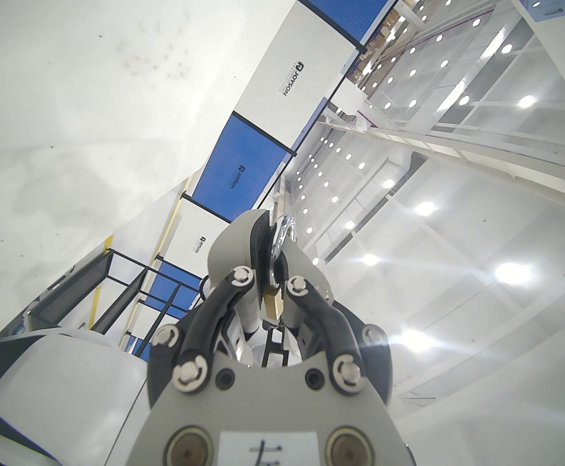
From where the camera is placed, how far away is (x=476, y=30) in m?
7.29

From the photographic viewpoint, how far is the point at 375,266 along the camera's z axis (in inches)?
338.38

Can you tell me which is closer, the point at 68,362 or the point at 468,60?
the point at 68,362

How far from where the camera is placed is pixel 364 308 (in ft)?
27.16

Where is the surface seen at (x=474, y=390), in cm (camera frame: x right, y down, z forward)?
(589.9, 462.5, 558.4)

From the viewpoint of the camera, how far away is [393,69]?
1062.2 centimetres

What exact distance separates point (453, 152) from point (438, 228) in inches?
111.03

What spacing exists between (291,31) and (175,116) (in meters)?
3.01

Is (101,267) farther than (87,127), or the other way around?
(101,267)

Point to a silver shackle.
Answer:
(281,231)

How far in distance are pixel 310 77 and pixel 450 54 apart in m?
10.66

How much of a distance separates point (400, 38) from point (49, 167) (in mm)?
15816

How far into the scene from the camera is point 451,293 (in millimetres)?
6630

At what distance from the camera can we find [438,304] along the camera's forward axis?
6.79 m

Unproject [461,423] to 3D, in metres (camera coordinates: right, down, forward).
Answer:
(5.566, 5.662, 5.541)

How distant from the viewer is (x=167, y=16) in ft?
0.50

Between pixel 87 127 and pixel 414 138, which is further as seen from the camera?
pixel 414 138

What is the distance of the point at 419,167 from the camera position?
875.4cm
